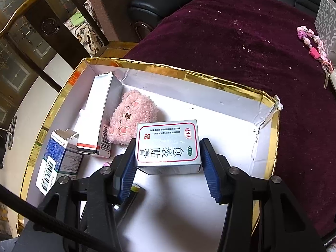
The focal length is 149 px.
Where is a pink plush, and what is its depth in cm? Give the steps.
Position in the image: (133, 120)
Edge pixels: (118, 144), (146, 96)
Size in pixels = sqrt((146 - 118)^2 + (144 - 96)^2) = 56 px
Physical size ≈ 5.2 cm
Depth = focal length * physical size / size in pixels = 149 * 5.2 / 56 = 13.8 cm
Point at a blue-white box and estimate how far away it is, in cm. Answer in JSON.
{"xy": [58, 159], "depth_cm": 11.2}
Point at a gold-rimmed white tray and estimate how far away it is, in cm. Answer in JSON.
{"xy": [268, 140], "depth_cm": 10.1}
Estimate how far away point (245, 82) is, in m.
0.161
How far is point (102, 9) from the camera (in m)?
0.807
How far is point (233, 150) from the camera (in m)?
0.127
